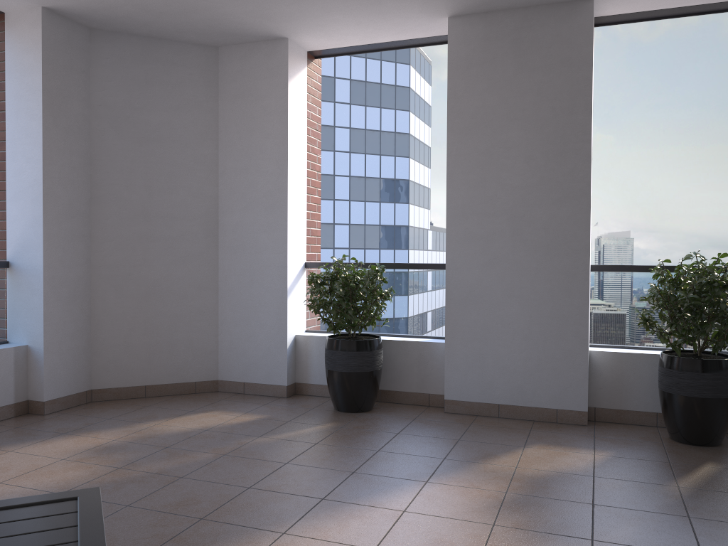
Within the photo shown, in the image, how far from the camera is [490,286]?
4.53 metres

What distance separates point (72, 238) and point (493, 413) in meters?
3.38

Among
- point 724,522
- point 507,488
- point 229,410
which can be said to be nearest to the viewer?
point 724,522

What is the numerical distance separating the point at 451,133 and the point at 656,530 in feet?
9.62

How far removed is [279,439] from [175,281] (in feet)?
6.08

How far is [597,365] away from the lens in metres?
4.43

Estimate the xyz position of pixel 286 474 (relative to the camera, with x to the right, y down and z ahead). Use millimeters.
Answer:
(-406, 1062, 3321)

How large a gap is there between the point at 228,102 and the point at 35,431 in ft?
9.47

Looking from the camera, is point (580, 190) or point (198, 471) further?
point (580, 190)

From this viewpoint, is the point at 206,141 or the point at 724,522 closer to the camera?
the point at 724,522

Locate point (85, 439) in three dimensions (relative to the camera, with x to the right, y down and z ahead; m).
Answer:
(-1.73, 1.04, 3.93)

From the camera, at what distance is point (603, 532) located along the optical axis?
104 inches

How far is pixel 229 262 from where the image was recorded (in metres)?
5.28

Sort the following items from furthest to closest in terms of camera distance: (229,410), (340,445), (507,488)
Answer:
(229,410), (340,445), (507,488)

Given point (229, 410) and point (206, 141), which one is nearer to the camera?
point (229, 410)

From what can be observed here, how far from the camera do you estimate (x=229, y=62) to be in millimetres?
5241

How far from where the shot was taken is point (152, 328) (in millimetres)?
5112

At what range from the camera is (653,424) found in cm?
431

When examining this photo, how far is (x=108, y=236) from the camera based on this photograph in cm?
496

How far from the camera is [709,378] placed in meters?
3.78

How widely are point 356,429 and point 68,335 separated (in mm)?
2294

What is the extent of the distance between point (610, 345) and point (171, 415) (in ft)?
10.5

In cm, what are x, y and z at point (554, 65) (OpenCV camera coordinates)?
(131, -143, 435)
